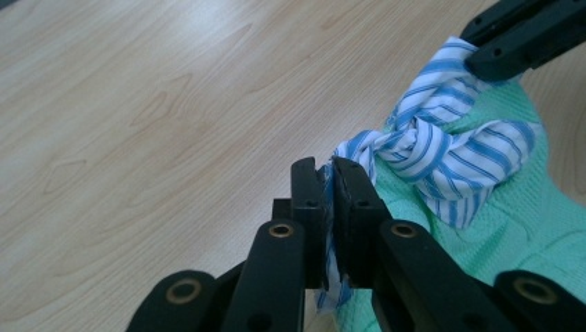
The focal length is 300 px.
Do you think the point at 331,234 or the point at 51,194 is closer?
the point at 331,234

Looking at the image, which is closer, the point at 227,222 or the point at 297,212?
the point at 297,212

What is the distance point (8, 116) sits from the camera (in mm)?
221

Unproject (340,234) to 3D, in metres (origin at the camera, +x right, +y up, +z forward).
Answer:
(0.013, -0.019, 0.083)

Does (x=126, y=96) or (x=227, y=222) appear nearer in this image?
(x=227, y=222)

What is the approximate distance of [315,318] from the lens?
0.165 meters

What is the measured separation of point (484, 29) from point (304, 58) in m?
0.140

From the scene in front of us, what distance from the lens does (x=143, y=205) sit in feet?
0.633

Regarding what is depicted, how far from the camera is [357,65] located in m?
0.243

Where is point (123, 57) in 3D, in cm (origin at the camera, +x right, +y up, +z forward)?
(-14.0, 9.0, 24.6)

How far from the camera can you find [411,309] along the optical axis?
0.180 feet

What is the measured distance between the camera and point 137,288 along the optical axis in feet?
0.564

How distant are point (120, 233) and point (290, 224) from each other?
157 millimetres

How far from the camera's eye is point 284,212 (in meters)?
0.086

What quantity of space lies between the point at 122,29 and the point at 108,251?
0.191m

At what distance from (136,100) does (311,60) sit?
141 mm

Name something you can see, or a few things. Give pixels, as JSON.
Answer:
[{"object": "striped cloth", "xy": [442, 148]}]

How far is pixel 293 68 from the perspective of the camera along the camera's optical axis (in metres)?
0.242
